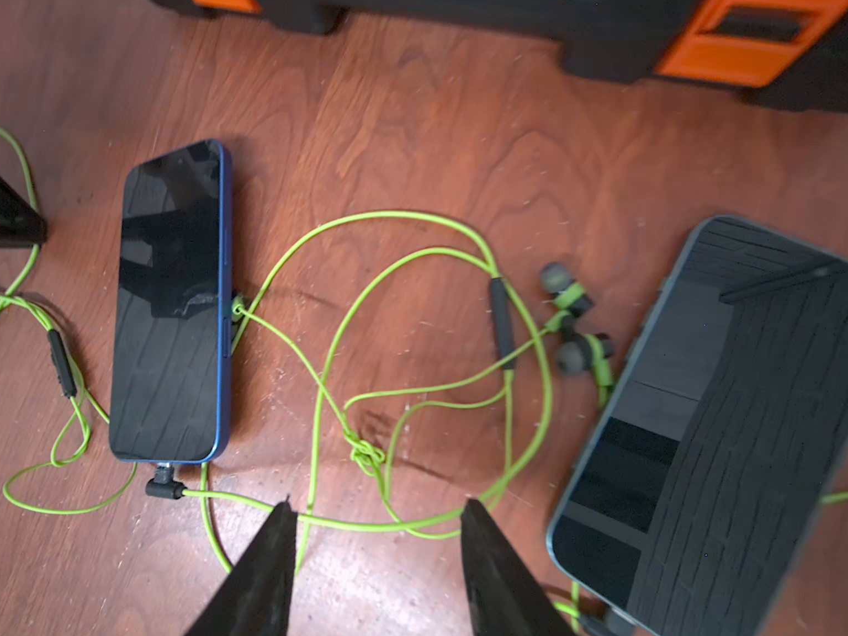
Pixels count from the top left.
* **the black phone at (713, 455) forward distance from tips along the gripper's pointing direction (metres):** 0.04
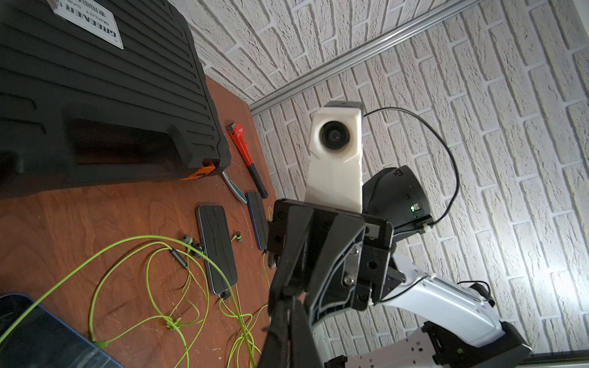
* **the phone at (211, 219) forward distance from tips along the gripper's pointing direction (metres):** 0.26
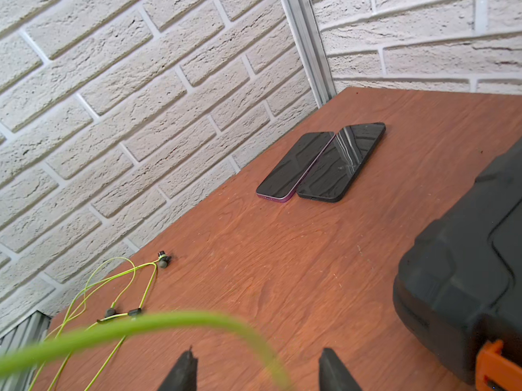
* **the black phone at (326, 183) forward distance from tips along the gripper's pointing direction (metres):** 0.26
